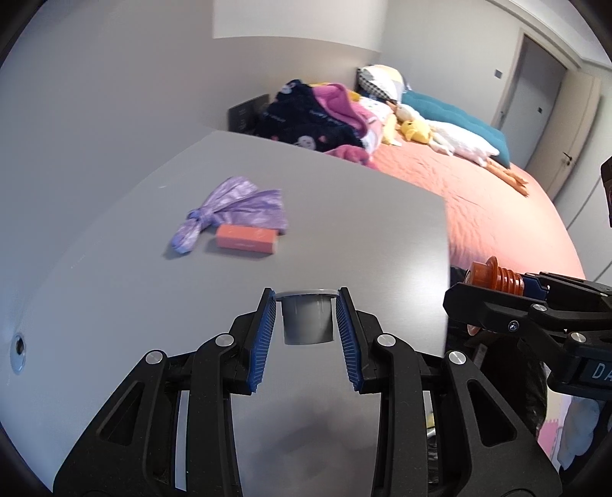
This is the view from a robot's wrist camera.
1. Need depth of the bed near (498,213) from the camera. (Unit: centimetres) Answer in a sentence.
The estimated depth of the bed near (498,213) from the camera is 88.6 centimetres.
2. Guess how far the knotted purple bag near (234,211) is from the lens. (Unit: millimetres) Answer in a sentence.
The knotted purple bag near (234,211) appears at a camera distance of 285 millimetres.
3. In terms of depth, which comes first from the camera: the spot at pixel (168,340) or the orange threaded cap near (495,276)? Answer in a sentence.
Between the spot at pixel (168,340) and the orange threaded cap near (495,276), the one more in the foreground is the orange threaded cap near (495,276).
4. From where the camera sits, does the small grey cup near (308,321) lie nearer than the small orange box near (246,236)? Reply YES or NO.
YES
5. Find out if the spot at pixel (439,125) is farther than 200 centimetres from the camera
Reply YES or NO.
NO
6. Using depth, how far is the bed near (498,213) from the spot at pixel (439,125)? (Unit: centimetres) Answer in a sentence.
Measured point to point, the bed near (498,213) and the spot at pixel (439,125) are 75.7 centimetres apart.
